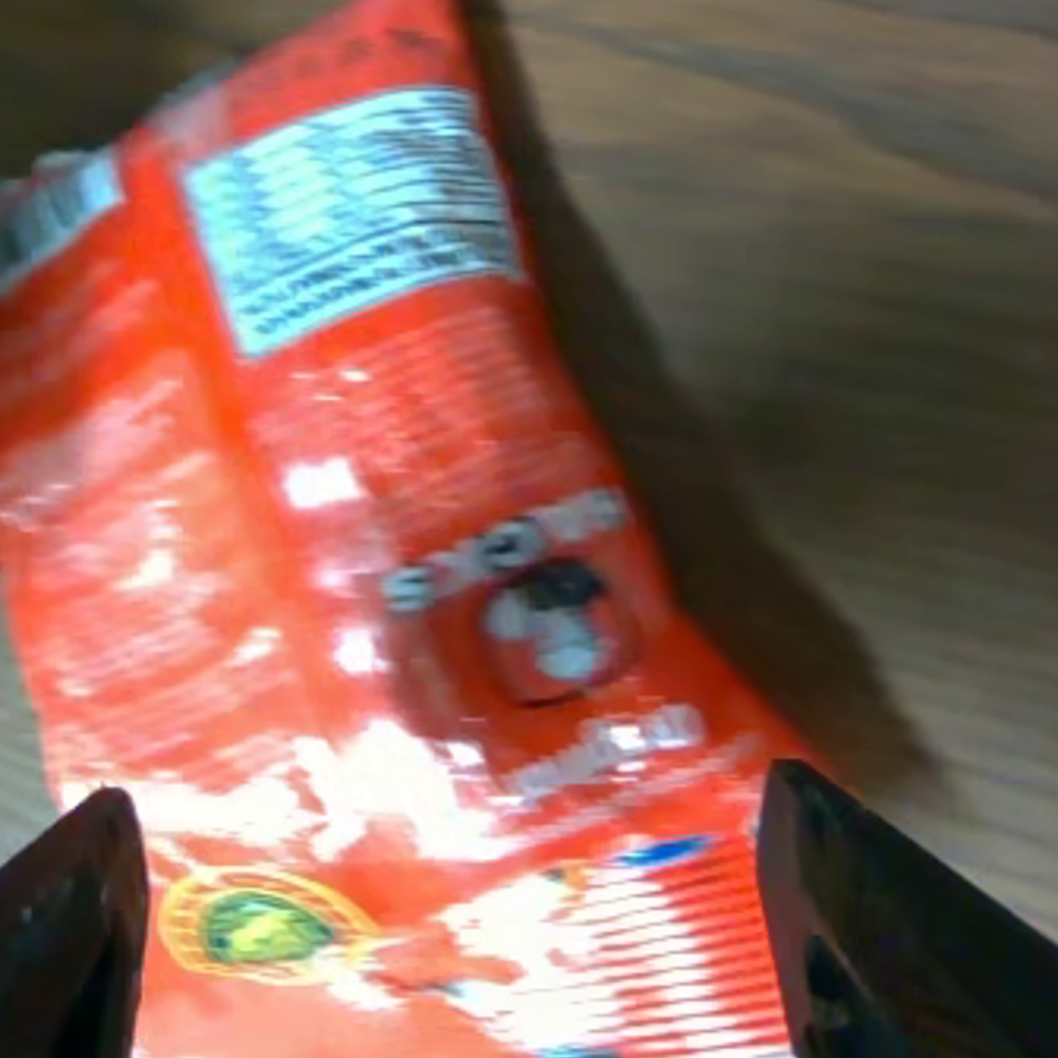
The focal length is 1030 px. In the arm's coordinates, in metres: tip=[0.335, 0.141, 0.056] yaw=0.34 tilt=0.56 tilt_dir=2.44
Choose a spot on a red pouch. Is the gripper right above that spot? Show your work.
Red pouch: pixel (360, 647)
Going straight down, the gripper lands at: (517, 775)
Gap right in the picture ≈ -0.020 m
Gap up in the picture ≈ 0.016 m
Picture right, in the arm's axes = (cos(yaw), sin(yaw)) = (cos(0.34), sin(0.34)) = (0.943, 0.333)
Picture up, in the arm's axes = (-sin(yaw), cos(yaw)) = (-0.333, 0.943)
Move = gap right * picture right + gap up * picture up = -0.020 * (0.943, 0.333) + 0.016 * (-0.333, 0.943) = (-0.024, 0.008) m
New position = tip + move = (0.335, 0.141) + (-0.024, 0.008) = (0.311, 0.149) m
Length of the move = sqrt((-0.024)^2 + 0.008^2) = 0.025 m
Lined up (within 0.02 m)? 0.025 >= 0.02, so no
